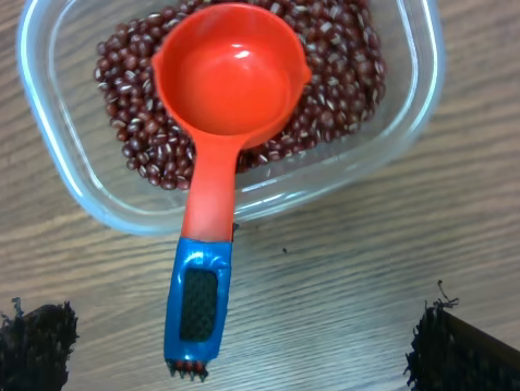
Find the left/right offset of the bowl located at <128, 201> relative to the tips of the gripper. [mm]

Left 55 mm.

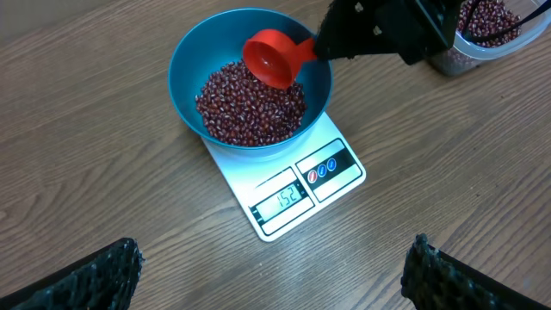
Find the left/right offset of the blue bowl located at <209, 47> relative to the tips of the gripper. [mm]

Left 79 mm.

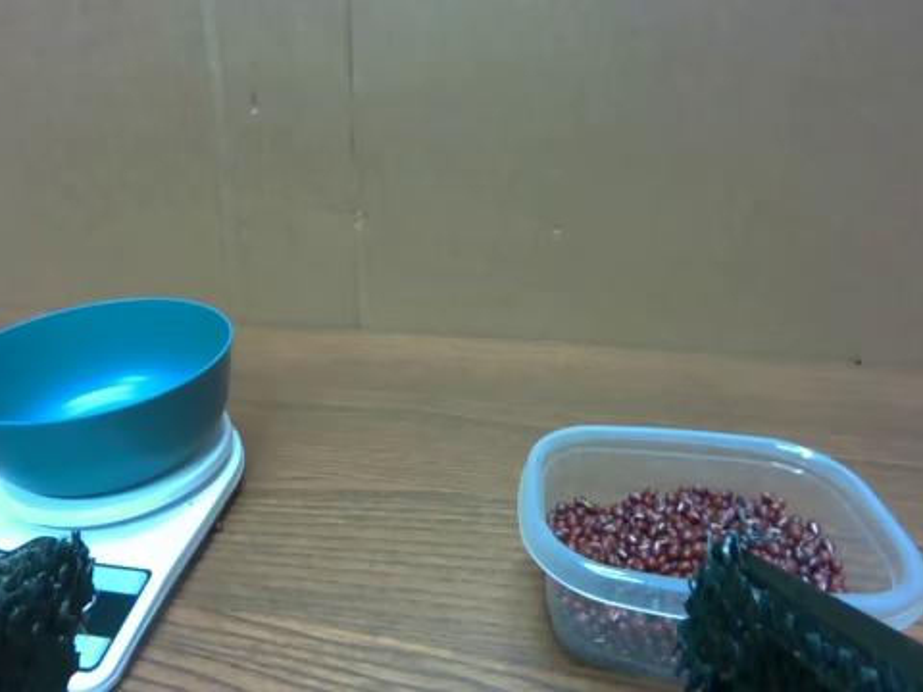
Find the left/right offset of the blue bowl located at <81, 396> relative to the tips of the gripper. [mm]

Left 224 mm.

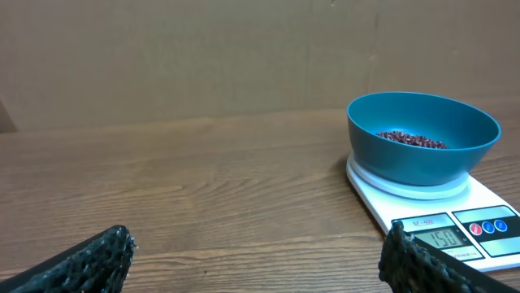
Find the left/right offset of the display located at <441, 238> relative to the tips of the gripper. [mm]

Right 186 mm.

